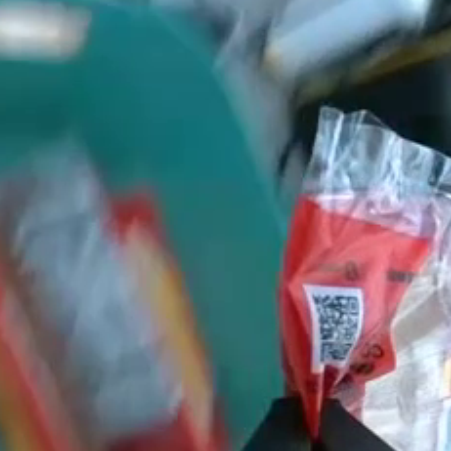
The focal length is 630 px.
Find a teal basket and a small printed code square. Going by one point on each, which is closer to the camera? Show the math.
Teal basket: pixel (131, 96), depth ≈ 33.8 cm
Small printed code square: pixel (336, 301), depth ≈ 11.3 cm
Comparison: 11.3 < 33.8
Answer: small printed code square
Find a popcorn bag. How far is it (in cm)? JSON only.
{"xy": [414, 243], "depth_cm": 13.0}
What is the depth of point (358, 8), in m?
2.229
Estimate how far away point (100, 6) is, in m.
0.280
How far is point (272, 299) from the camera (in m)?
0.345
